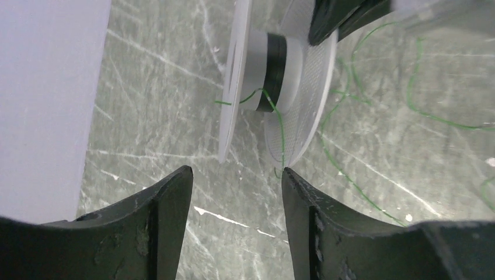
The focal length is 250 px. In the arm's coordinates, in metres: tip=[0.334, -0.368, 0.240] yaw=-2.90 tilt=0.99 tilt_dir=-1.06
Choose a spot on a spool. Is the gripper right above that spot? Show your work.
Spool: pixel (275, 64)
Spot straight below the gripper: (301, 162)
Offset right in the picture ≈ 0.001 m
Offset up in the picture ≈ 0.091 m
Picture right, in the arm's axes = (cos(yaw), sin(yaw)) = (cos(-2.90), sin(-2.90)) = (-0.971, -0.239)
Picture up, in the arm's axes = (-sin(yaw), cos(yaw)) = (0.239, -0.971)
Move = offset right · picture right + offset up · picture up = 0.001 · (-0.971, -0.239) + 0.091 · (0.239, -0.971) = (0.021, -0.089) m
Target = tip + move = (0.334, -0.368) + (0.021, -0.089) = (0.355, -0.457) m
Distance to move = √(0.021² + (-0.089)²) = 0.091 m
Lined up (within 0.02 m)? 0.091 ≥ 0.02, so no
